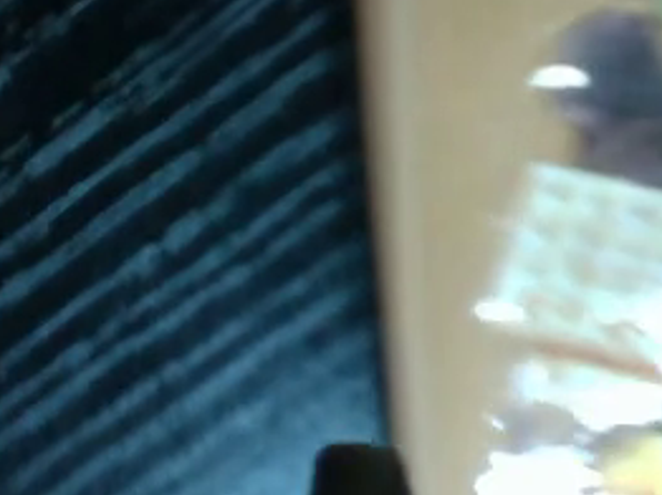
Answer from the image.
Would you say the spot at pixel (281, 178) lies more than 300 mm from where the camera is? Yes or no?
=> No.
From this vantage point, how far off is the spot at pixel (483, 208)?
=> 140 mm.
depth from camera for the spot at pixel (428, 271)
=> 143 mm.
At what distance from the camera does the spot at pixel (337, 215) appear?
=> 157 mm.
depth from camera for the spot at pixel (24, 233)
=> 157 mm.
